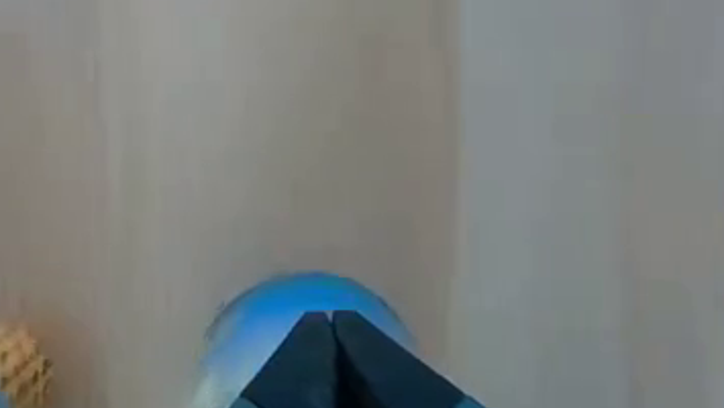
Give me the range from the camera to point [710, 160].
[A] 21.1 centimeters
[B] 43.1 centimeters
[A]

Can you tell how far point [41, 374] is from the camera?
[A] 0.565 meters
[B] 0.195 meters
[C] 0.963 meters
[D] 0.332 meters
[D]

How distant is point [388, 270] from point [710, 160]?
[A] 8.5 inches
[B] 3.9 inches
[B]

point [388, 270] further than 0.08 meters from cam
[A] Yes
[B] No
[A]

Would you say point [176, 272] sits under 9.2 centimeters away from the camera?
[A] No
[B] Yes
[A]

